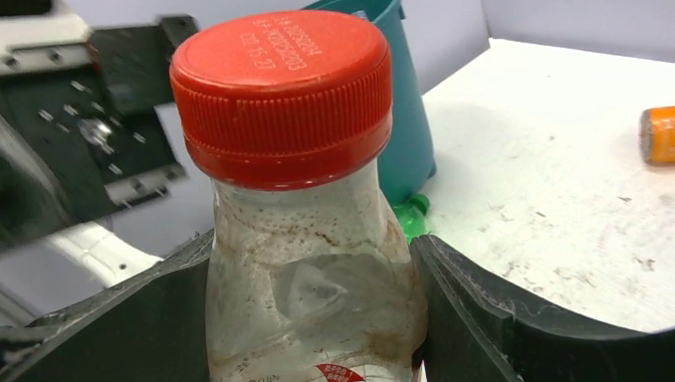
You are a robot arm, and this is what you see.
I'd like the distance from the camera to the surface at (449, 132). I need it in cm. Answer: Roughly 74.1 cm.
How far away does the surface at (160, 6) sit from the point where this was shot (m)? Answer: 0.627 m, roughly.
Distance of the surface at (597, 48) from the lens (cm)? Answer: It's roughly 75.0 cm from the lens.
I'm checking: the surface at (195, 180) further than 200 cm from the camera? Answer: No.
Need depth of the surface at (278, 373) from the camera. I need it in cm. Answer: 9.1 cm from the camera.
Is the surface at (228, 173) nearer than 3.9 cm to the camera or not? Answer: No.
